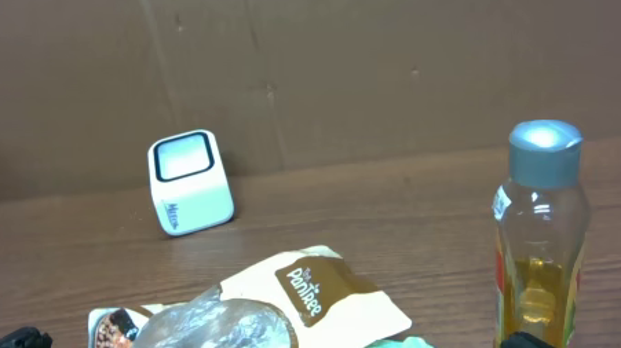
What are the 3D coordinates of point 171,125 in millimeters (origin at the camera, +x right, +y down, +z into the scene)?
(-208, -72, 658)

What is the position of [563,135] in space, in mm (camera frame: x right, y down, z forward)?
(118, -18, 215)

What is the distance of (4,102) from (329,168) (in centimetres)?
52.9

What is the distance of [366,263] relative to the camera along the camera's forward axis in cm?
41.9

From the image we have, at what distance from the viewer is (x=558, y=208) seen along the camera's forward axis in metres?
0.225

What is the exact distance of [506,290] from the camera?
0.816 ft

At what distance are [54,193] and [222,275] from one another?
0.482m

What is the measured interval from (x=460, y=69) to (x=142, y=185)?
0.502 meters

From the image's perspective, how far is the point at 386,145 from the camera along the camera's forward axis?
62.0 centimetres

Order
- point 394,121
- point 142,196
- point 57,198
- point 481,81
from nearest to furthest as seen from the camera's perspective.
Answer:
1. point 481,81
2. point 394,121
3. point 142,196
4. point 57,198

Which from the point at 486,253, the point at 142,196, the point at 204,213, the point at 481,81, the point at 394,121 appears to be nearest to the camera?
the point at 486,253

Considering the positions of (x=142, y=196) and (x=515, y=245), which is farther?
(x=142, y=196)

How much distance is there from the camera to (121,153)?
2.274ft

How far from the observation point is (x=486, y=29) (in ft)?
1.766

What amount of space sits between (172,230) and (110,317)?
17.3 cm

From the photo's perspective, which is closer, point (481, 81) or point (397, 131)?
point (481, 81)

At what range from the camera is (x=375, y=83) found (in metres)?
0.585

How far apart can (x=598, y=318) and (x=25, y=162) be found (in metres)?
0.813

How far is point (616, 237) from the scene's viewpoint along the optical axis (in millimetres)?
392

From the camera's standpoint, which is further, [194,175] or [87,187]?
[87,187]

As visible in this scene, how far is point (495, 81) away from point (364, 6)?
18.5 cm

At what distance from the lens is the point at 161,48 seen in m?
0.608

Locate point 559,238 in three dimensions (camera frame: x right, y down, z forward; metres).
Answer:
(0.125, 0.033, 0.230)
